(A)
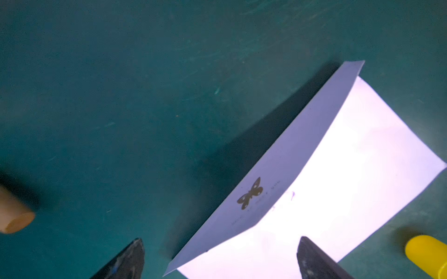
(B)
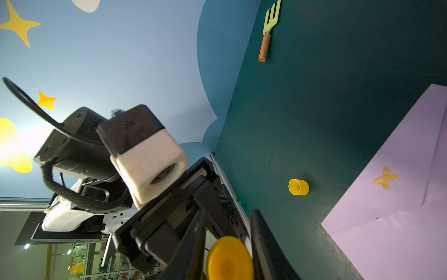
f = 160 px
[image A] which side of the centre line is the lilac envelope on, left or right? right
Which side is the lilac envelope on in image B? right
